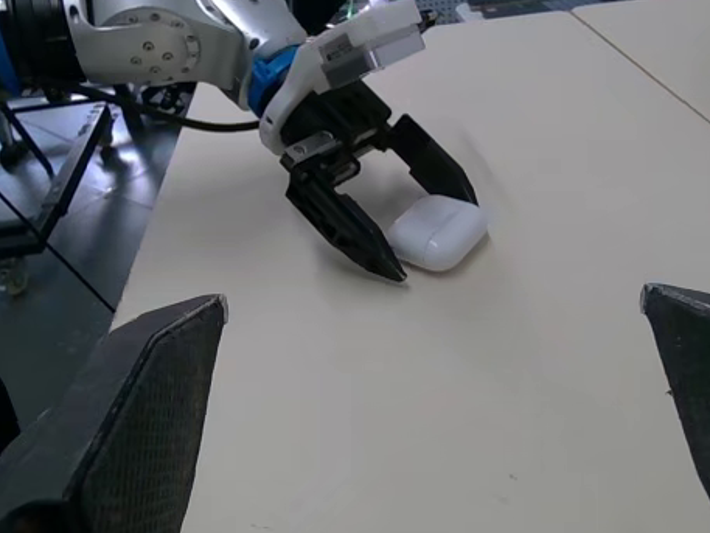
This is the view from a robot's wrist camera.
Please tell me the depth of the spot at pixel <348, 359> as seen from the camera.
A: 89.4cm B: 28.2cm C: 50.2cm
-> B
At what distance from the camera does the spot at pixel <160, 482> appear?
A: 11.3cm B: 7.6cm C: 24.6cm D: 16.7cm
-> B
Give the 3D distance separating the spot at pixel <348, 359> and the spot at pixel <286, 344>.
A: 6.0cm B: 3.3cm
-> B
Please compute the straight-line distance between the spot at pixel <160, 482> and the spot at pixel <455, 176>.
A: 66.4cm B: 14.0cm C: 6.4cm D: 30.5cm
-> D
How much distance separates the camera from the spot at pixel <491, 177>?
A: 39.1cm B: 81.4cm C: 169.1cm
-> A
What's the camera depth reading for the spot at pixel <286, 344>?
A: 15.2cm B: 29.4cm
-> B
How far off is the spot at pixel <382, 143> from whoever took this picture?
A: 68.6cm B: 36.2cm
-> B
